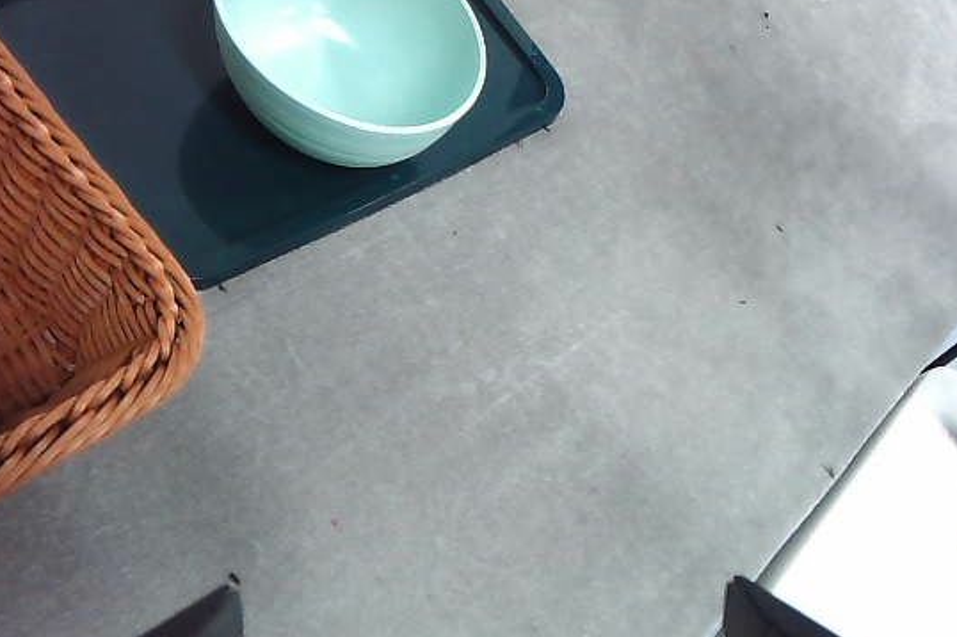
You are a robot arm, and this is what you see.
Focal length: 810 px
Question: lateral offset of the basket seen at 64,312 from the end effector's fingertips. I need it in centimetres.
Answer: Looks like 15.1 centimetres to the left.

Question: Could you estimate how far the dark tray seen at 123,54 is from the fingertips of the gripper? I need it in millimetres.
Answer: approx 343 millimetres

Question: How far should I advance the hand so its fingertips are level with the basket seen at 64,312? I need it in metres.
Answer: Looks like 0.179 metres.

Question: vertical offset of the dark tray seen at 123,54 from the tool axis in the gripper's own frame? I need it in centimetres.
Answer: Shift 9.3 centimetres up.

